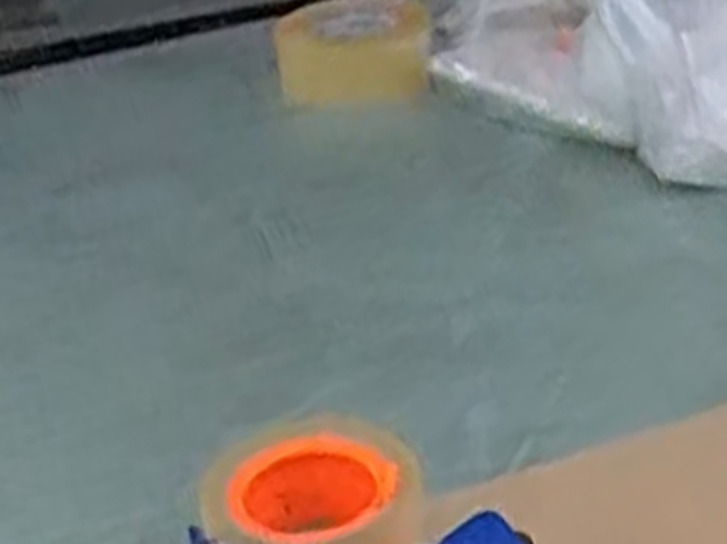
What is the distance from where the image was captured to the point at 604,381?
766 mm

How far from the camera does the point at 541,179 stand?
99.0 centimetres

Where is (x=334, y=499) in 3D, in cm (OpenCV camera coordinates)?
(-1.4, 10.8, 63.6)

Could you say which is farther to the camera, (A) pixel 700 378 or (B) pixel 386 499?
(A) pixel 700 378

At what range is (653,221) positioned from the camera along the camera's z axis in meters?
0.905

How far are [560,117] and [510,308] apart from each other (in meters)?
0.267

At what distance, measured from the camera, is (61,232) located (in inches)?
41.01

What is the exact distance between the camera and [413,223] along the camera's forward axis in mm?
934

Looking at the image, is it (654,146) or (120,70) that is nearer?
(654,146)

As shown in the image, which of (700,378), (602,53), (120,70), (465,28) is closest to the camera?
(700,378)

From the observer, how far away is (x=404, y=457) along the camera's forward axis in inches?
24.39

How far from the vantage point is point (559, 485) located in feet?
2.173

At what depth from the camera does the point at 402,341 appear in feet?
2.723

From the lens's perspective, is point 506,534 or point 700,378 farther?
point 700,378

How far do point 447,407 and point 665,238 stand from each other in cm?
20.7

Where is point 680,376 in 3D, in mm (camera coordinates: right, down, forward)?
(185, 61, 775)

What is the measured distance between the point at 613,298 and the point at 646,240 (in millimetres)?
79

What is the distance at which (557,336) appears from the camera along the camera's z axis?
795 mm

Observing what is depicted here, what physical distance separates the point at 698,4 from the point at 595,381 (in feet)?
1.076

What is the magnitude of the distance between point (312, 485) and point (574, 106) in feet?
1.803

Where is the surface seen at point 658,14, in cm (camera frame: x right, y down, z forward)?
(20.6, -18.0, 93.2)

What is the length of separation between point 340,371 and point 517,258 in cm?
14.4

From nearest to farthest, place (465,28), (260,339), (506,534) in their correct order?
(506,534)
(260,339)
(465,28)
